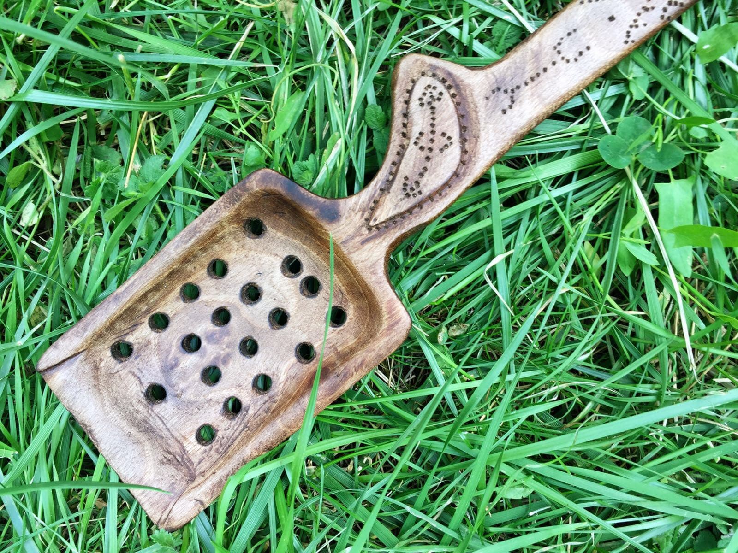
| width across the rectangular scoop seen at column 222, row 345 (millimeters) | 89 |
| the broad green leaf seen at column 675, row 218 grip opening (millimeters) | 14 |
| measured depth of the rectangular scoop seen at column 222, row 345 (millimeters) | 322 |
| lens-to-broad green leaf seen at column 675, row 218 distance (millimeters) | 322 |
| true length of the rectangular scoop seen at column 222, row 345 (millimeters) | 127 |
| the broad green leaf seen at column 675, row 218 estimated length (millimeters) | 38 |
